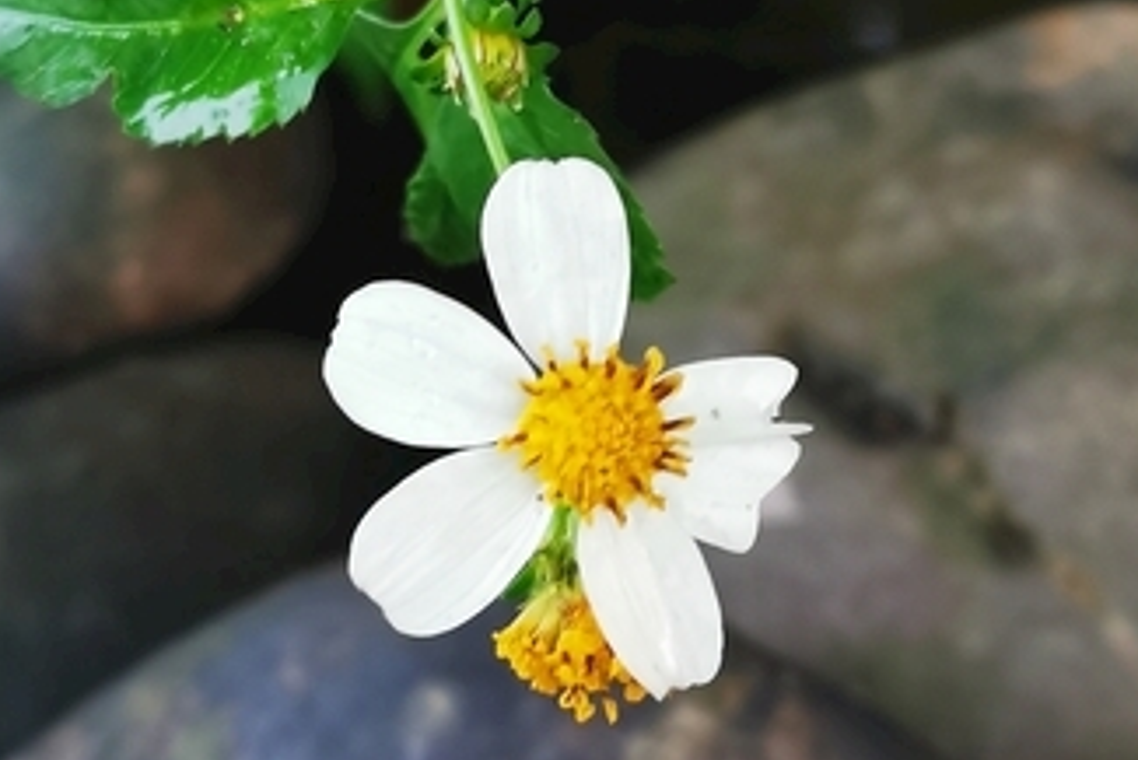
point 1055,621 distance from the white flower at pixel 561,450: 12 centimeters
range to the serrated leaf at pixel 162,36: 21 centimeters
range to the white flower: 22 centimeters
